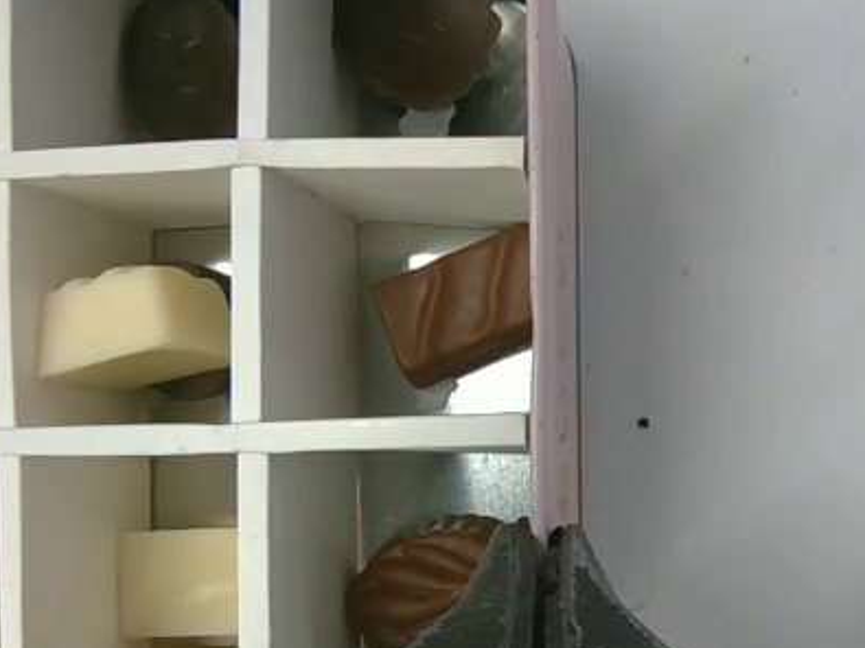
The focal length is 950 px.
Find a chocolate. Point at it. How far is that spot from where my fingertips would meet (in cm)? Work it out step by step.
Where the fingertips would meet: at (541, 543), depth ≈ 15.0 cm
Chocolate: at (456, 303), depth ≈ 17.0 cm
Ahead = object depth - fingertip depth = 17.0 - 15.0 = 2.0 cm
Right of the fingertips ≈ -1.5 cm
Down from the fingertips ≈ -4.1 cm
Distance = √(ahead² + right² + down²) = √(2.0² + (-1.5)² + (-4.1)²) = 4.8 cm
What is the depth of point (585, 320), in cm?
21.3
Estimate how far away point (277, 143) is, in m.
0.149
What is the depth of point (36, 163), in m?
0.154
